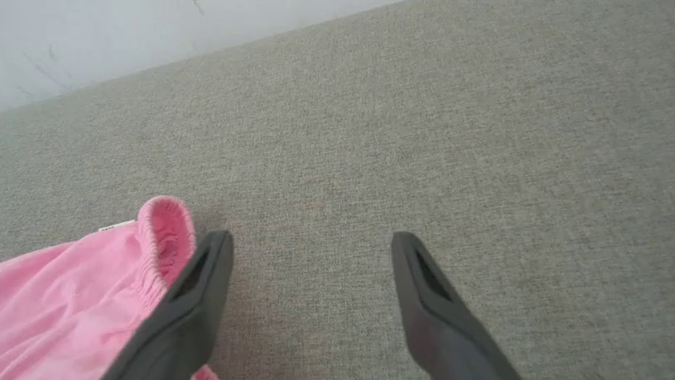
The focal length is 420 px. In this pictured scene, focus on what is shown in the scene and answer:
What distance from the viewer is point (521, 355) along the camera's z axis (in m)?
0.163

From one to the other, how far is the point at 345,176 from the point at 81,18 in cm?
47.1

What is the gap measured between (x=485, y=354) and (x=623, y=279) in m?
0.134

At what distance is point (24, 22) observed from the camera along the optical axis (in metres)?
0.504

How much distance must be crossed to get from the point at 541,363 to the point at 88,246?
0.730ft

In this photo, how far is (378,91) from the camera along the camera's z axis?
0.909ft

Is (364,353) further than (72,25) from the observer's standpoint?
No

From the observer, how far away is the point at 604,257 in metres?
0.178

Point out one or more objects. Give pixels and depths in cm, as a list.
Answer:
- waistband [165,225]: 21.0 cm

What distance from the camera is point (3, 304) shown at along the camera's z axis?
8.26 inches

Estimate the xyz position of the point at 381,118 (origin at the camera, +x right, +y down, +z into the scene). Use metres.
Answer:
(0.027, -0.044, 0.259)

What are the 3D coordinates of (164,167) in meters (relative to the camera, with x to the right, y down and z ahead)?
(-0.119, -0.015, 0.279)

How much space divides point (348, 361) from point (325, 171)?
0.347ft

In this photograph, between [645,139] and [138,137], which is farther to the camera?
[138,137]

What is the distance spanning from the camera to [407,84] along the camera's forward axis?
27.5cm

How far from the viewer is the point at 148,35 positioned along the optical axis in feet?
1.716

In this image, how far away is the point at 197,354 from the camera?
0.081 meters

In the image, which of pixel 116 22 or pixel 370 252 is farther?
pixel 116 22
